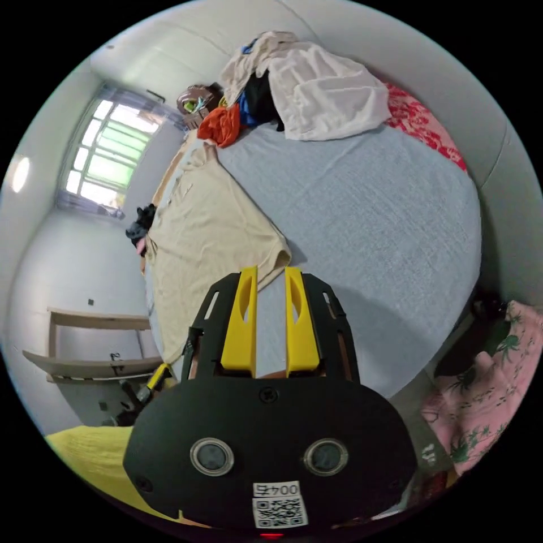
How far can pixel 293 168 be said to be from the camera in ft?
1.000

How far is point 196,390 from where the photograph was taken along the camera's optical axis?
0.045 metres

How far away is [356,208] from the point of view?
225 millimetres

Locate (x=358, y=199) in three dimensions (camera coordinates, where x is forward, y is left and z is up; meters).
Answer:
(0.223, -0.143, 0.130)

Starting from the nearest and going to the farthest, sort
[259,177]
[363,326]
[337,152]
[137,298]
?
[363,326] → [337,152] → [259,177] → [137,298]

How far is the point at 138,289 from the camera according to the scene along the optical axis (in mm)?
2648

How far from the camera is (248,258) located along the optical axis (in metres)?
0.332

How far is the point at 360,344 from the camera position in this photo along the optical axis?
0.198 meters

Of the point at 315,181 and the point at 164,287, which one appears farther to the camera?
the point at 164,287

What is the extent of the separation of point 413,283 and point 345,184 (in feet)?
0.657

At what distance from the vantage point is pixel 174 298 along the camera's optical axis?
1.784ft

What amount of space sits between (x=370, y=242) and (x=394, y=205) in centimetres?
7.8

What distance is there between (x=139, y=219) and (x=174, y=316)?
9.267 ft

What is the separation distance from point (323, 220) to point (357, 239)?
0.069 metres

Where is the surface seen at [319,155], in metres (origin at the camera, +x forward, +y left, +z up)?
(0.271, -0.099, 0.261)

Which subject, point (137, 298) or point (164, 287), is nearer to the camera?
point (164, 287)

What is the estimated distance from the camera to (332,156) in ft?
0.832

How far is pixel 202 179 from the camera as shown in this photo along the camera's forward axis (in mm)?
543

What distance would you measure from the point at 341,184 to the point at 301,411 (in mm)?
314

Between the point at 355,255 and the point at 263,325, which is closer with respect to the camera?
the point at 355,255

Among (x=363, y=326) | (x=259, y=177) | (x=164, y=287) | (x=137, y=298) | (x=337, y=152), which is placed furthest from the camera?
(x=137, y=298)

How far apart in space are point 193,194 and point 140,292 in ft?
10.921

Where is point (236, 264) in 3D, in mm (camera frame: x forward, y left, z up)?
(351, 85, 27)
